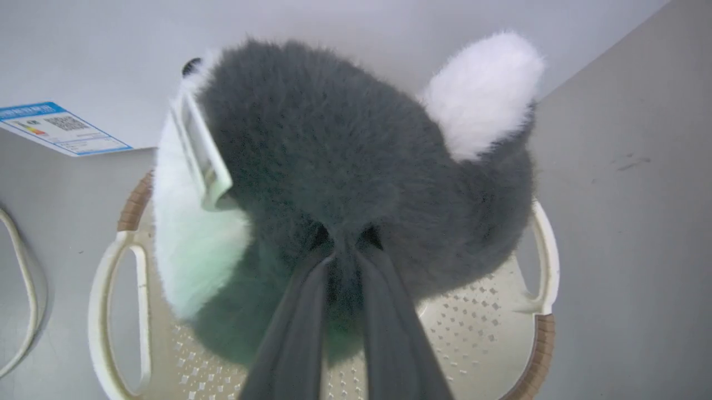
Pick the nearer of the blue-edged label near (60, 128) and the surface at (128, 153).
A. the blue-edged label near (60, 128) B. the surface at (128, 153)
A
Calculate the distance from the blue-edged label near (60, 128) to the surface at (59, 291).
A. 20.6 cm B. 49.0 cm C. 13.3 cm D. 31.8 cm
A
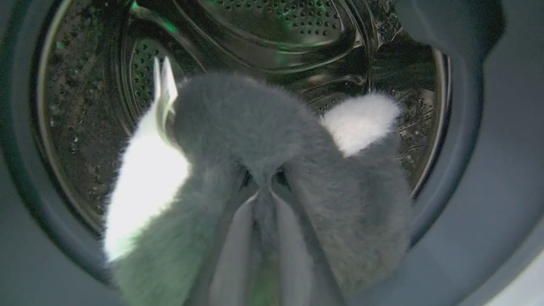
Pick the nearer of the grey gasket near (476, 169) and the surface at (416, 256).
A. the grey gasket near (476, 169) B. the surface at (416, 256)
A
Calculate the distance from the grey gasket near (476, 169) to the surface at (454, 194).
A. 0.7 cm B. 2.4 cm C. 1.3 cm
B
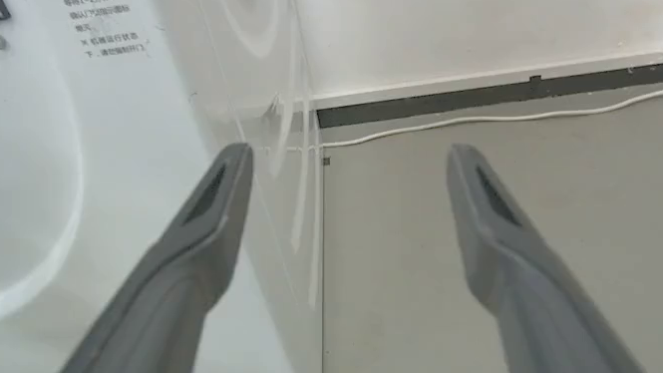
Pick the nearer of the surface at (396, 134) and the surface at (70, 221).
A. the surface at (396, 134) B. the surface at (70, 221)
B
Calculate the distance from the surface at (70, 221) to the surface at (495, 259).
A. 44.2 cm B. 31.1 cm
B
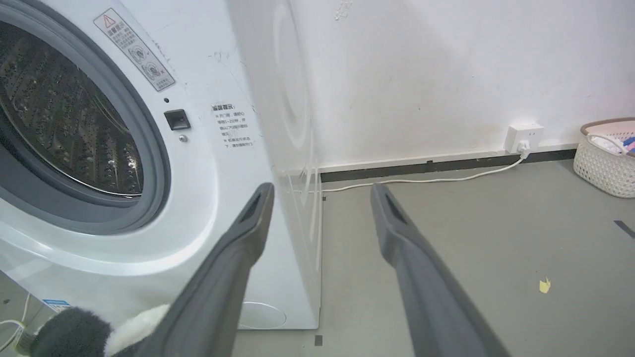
Pick the nearer of the surface at (571, 41) and the surface at (57, 35).
A. the surface at (571, 41) B. the surface at (57, 35)
B
Calculate the distance from the surface at (195, 259) to the warning sticker near (134, 49).
A. 28.2 cm B. 55.1 cm C. 14.5 cm
A
